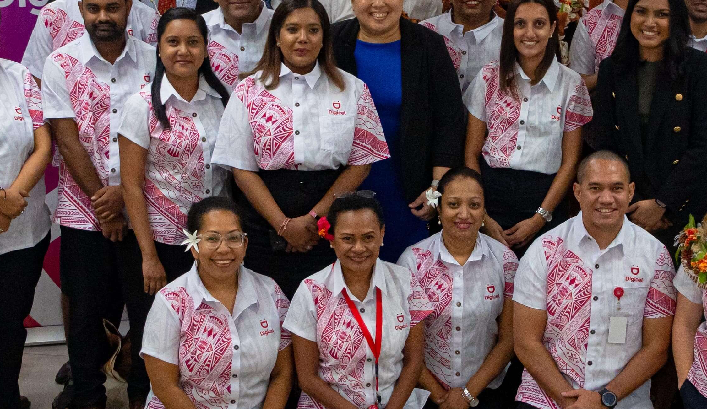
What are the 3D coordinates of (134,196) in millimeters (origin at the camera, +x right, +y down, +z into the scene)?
(-787, -28, 4438)

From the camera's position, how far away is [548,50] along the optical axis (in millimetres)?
4388

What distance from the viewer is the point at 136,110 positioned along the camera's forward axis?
4.40m

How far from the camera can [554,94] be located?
4.38m

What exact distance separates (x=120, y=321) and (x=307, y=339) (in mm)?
1596

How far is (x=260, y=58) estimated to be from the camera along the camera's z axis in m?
4.65

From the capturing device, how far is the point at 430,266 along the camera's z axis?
4207mm

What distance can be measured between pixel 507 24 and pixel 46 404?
2.49 metres

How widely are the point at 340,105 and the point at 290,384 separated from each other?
38.7 inches

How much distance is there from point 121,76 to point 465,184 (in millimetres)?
1434

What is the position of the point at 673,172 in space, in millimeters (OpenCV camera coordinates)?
(1137, -114, 4253)

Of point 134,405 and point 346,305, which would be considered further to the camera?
point 134,405

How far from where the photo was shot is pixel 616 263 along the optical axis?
4004mm

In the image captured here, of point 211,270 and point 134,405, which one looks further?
point 134,405

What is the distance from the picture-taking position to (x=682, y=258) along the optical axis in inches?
155

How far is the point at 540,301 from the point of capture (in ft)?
13.3

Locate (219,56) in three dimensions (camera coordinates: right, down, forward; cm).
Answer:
(-50, -56, 464)

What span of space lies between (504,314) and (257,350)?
0.87 metres

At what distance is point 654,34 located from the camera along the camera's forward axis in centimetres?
420

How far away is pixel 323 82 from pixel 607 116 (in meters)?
1.02
